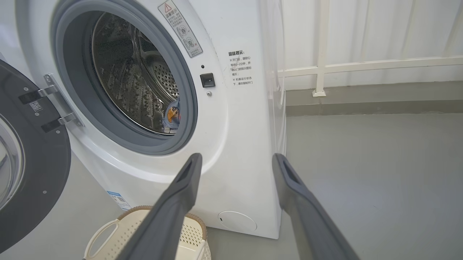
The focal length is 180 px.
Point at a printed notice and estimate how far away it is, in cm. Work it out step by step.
Position in the image: (240, 62)
Edge pixels: (239, 50), (241, 84)
Span in the image = √((241 - 239)² + (84 - 50)²) = 34 px
Real span ≈ 4.5 cm
Distance = focal length × real span / span in the image = 180 × 4.5 / 34 = 23.8 cm
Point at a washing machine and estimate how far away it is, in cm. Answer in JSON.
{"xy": [140, 79], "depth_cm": 63.6}
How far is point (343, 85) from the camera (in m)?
1.041
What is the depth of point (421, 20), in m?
0.726
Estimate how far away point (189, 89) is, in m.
0.295
